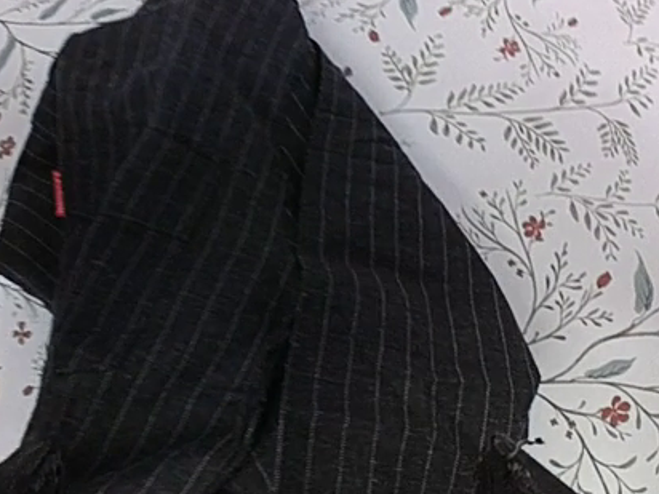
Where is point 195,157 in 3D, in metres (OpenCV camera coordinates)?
(-0.057, -0.038, 0.228)

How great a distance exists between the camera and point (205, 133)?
23.2 cm

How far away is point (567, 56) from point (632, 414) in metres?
0.208

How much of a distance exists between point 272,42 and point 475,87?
121 mm

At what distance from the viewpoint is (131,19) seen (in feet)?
0.830

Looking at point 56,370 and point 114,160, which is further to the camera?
point 114,160

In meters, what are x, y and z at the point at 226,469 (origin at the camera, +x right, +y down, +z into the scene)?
(-0.037, 0.084, 0.192)

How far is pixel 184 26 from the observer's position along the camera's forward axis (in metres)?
0.245

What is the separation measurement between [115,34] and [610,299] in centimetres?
29.2

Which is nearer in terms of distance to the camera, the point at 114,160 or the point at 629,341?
the point at 114,160

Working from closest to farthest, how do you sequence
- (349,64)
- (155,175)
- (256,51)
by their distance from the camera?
(155,175) → (256,51) → (349,64)

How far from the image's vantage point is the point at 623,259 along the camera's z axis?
10.46 inches

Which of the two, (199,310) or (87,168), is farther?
(87,168)

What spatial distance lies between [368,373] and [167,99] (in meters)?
0.146

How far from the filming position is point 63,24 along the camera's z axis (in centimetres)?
35.6

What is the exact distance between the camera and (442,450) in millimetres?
207

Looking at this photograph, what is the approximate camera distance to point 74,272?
0.207 metres

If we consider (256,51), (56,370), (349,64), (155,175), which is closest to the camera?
(56,370)

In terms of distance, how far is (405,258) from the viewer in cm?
25.3

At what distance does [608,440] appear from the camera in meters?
0.243

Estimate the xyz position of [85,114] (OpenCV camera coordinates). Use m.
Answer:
(-0.119, -0.064, 0.243)

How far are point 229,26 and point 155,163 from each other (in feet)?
0.297

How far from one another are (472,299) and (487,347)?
25 millimetres
